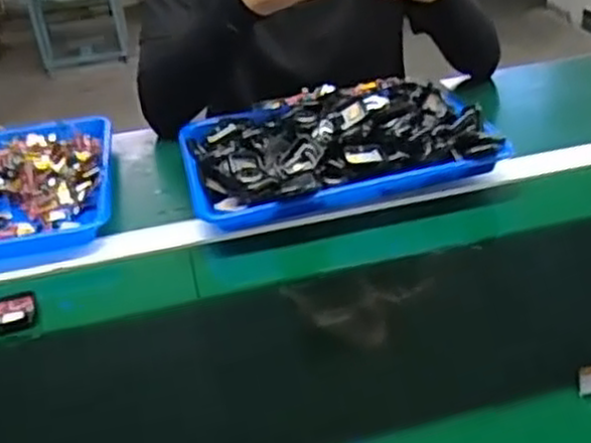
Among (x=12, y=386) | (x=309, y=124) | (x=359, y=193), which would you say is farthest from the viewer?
(x=12, y=386)

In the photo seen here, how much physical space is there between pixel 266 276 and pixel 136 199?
0.23 meters

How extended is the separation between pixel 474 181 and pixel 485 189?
16 millimetres

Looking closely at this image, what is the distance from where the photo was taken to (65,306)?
0.68 metres

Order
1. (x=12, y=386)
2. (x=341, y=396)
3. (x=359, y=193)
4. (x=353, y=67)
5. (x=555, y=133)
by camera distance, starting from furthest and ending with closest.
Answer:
(x=555, y=133)
(x=341, y=396)
(x=353, y=67)
(x=12, y=386)
(x=359, y=193)

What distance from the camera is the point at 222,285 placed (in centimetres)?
71.0

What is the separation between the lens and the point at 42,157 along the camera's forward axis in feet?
2.81

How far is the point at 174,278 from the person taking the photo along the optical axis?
28.01 inches

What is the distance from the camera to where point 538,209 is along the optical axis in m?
0.79

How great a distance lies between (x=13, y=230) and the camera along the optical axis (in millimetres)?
762

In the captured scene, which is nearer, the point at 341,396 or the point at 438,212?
the point at 438,212

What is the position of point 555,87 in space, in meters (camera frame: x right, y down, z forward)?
(0.519, -0.269, 1.486)

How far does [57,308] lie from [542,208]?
49.2cm

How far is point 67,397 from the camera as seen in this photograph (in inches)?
37.45

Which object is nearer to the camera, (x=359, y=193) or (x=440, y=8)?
(x=359, y=193)

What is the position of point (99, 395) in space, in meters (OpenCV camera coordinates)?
(-0.246, 0.218, 0.965)

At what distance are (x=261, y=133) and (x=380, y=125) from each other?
0.14 metres

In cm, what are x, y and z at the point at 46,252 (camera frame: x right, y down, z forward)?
(-24.2, 3.0, 74.9)

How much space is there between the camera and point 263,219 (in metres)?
0.72

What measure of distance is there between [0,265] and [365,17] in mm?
582

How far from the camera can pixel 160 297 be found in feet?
2.31

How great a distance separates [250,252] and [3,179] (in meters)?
0.30
